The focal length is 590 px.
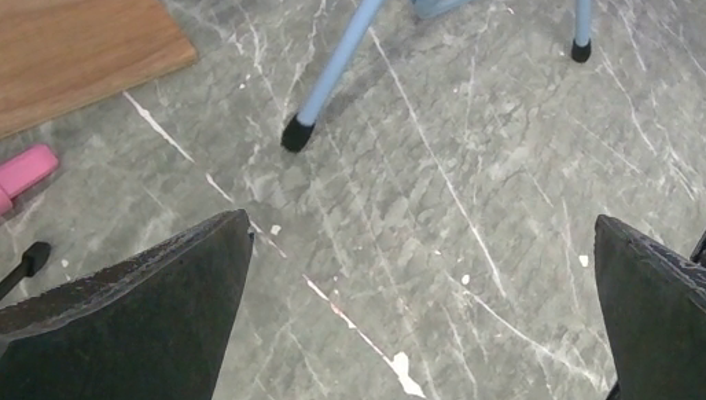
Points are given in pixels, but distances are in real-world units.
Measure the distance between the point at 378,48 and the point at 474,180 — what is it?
0.478 ft

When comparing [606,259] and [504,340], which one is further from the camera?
[504,340]

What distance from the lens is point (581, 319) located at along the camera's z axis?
1.458 ft

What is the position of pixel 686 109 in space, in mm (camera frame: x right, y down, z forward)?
(345, -93, 565)

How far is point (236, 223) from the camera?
14.6cm

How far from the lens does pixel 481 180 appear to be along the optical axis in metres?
0.48

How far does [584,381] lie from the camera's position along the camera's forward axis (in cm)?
42.4

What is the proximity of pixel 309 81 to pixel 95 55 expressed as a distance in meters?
0.15

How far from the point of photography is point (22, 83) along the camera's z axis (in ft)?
1.41

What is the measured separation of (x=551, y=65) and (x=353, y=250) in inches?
11.05

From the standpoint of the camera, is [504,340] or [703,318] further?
[504,340]

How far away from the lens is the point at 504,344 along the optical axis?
0.43 meters

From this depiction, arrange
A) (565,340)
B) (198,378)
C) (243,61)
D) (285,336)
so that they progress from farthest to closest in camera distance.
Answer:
(243,61)
(565,340)
(285,336)
(198,378)

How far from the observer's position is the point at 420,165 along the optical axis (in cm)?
47.6

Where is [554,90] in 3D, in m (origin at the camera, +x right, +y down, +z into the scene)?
(0.192, -0.104, 0.539)

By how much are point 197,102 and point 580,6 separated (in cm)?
35.2

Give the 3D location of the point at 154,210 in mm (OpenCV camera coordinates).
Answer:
(-130, 6, 422)

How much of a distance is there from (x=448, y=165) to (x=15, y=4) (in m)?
0.34

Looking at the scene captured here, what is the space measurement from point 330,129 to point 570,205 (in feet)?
0.69

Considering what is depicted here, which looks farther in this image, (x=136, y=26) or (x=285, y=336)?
(x=136, y=26)

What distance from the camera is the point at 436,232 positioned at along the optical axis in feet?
1.49

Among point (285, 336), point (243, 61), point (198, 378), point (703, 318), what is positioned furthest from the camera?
point (243, 61)

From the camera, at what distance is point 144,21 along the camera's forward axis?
0.47m
